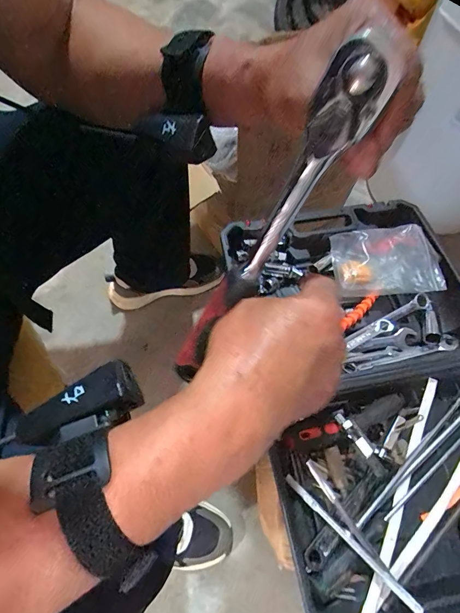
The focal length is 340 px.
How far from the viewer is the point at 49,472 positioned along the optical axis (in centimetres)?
15.8

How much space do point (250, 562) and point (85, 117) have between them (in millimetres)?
701

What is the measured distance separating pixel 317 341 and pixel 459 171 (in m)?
0.634

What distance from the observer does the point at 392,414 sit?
0.445m

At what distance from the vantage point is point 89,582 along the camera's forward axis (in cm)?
15.6

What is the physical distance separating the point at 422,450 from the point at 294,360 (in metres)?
0.373

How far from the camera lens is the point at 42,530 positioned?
0.146 metres

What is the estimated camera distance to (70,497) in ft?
0.498

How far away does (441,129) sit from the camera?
0.525 metres

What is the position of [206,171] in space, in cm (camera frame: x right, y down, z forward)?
(-4.2, -23.6, 59.1)

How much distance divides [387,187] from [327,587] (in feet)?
2.572

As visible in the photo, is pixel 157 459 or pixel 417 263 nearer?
pixel 157 459

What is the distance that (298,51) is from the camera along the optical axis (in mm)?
213

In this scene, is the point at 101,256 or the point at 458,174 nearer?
the point at 458,174

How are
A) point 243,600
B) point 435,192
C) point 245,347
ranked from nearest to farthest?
point 245,347 → point 243,600 → point 435,192

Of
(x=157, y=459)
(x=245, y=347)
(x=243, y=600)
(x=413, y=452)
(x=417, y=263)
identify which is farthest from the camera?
(x=243, y=600)

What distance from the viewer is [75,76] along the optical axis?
303mm

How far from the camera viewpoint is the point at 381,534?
39.1 centimetres

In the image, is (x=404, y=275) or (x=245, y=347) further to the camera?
(x=404, y=275)

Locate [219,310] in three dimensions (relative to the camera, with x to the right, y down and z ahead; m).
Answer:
(-0.007, 0.003, 0.247)

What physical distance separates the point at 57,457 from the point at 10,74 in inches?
12.97

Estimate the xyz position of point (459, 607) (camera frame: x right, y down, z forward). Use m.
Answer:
(0.236, 0.310, 0.347)

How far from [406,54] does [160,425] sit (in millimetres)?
237
